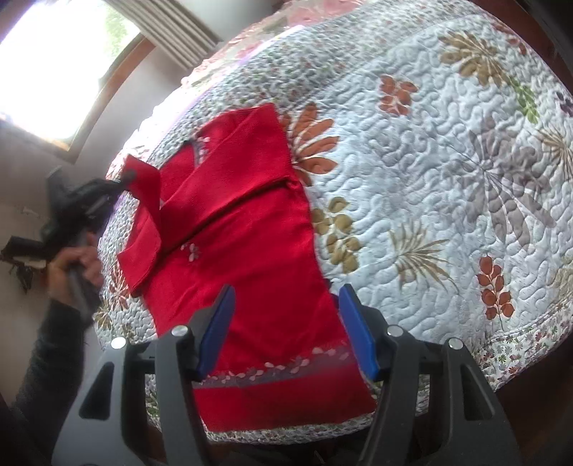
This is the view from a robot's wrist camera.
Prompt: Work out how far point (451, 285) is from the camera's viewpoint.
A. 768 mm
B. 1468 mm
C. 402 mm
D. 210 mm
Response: D

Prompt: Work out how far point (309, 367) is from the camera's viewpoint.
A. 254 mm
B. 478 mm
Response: A

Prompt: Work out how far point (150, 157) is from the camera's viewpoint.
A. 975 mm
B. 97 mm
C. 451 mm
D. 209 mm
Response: C

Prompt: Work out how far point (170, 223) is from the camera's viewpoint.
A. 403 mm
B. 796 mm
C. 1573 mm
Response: A

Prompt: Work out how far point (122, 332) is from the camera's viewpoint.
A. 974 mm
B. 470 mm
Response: B

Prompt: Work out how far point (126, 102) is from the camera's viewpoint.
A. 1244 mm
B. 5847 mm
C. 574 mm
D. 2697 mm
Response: A

